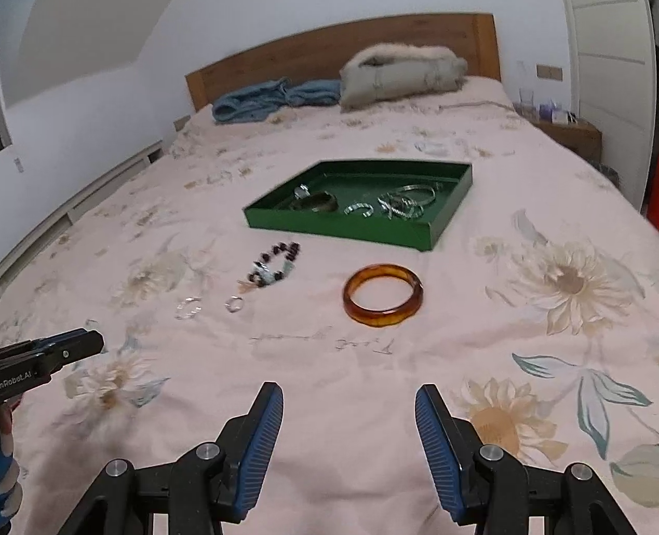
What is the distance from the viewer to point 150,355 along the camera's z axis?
0.990 feet

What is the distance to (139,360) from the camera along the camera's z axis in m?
0.299

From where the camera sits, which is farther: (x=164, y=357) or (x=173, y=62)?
(x=173, y=62)

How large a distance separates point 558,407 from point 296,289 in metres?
0.267

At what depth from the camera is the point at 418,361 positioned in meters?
0.227

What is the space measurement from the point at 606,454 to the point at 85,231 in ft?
4.423

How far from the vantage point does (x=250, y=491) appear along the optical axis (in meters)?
0.066

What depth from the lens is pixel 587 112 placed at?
3.840ft

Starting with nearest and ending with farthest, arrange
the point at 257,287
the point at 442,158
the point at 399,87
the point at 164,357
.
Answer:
1. the point at 164,357
2. the point at 257,287
3. the point at 442,158
4. the point at 399,87

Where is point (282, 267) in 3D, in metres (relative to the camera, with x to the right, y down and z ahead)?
(-0.056, 0.000, 0.377)

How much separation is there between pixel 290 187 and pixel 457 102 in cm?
91.8

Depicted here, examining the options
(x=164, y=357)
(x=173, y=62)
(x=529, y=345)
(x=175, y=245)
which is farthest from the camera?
(x=173, y=62)

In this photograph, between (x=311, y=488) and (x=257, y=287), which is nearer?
(x=311, y=488)

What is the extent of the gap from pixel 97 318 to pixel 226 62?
6.146 ft

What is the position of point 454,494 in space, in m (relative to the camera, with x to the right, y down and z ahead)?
(0.030, 0.055, 0.059)

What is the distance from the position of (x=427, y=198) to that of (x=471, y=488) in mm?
432

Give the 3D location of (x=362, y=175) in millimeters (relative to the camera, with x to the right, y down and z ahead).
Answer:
(59, -172, 579)

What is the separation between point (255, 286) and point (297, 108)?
4.339 ft

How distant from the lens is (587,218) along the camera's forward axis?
1.060ft

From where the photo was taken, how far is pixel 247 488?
0.065 meters

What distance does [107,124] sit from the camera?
162.3cm

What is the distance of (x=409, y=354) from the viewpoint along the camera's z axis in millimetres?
235

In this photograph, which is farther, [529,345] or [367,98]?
[367,98]
